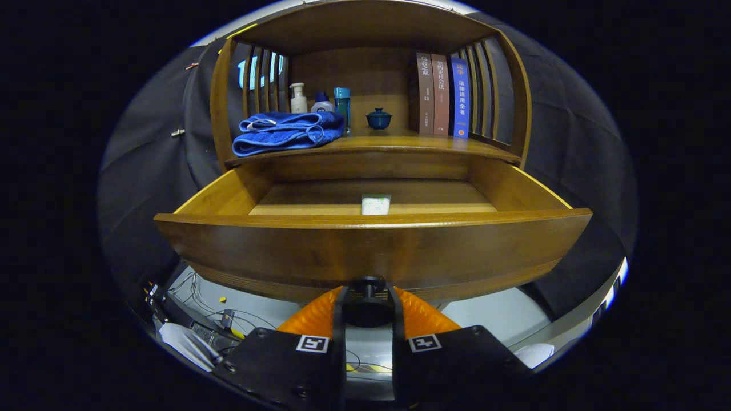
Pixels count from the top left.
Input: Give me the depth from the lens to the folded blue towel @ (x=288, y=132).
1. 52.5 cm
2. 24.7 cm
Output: 2.
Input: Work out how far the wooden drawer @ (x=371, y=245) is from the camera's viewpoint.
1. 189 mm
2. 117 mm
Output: 2.
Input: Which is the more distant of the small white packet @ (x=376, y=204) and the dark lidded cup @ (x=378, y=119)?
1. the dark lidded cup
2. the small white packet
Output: 1.
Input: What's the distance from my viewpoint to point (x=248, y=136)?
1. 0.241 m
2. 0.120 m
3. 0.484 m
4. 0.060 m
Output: 1.
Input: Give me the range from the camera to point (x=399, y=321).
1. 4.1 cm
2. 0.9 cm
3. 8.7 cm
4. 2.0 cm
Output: 3.
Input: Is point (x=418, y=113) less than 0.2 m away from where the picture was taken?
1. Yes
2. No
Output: 2.
